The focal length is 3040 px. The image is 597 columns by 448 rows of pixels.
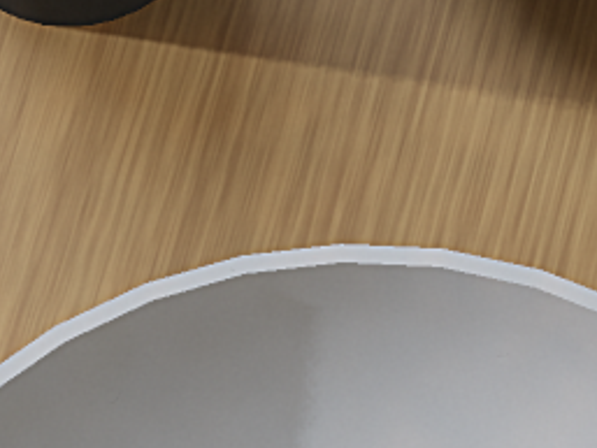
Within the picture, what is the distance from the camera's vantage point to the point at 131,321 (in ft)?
1.561

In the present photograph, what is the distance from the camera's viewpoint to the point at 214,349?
0.483 meters

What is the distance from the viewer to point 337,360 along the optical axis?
1.594ft

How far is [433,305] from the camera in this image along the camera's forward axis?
479mm

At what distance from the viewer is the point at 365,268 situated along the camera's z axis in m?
0.476
